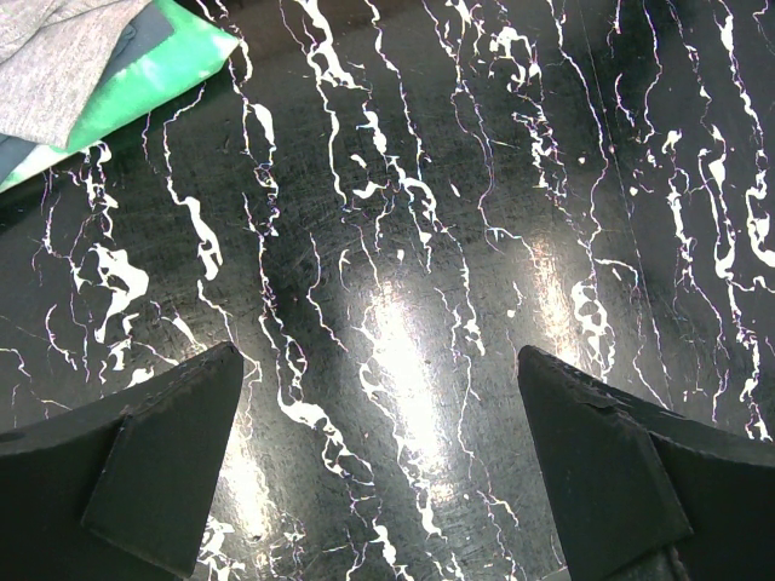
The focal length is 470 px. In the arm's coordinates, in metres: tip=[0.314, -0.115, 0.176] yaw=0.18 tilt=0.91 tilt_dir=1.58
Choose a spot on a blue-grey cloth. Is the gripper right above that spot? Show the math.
Blue-grey cloth: pixel (149, 29)
Spot straight below the gripper: (332, 329)
Offset right in the picture ≈ -0.105 m
Offset up in the picture ≈ 0.165 m
Picture right, in the arm's axes = (cos(yaw), sin(yaw)) = (cos(0.18), sin(0.18)) = (0.984, 0.179)
Picture up, in the arm's axes = (-sin(yaw), cos(yaw)) = (-0.179, 0.984)
Move = offset right · picture right + offset up · picture up = -0.105 · (0.984, 0.179) + 0.165 · (-0.179, 0.984) = (-0.133, 0.144) m
Goal = tip + move = (0.314, -0.115) + (-0.133, 0.144) = (0.181, 0.029) m
Distance to move = √((-0.133)² + 0.144²) = 0.196 m
Lined up (within 0.02 m)? 0.196 ≥ 0.02, so no
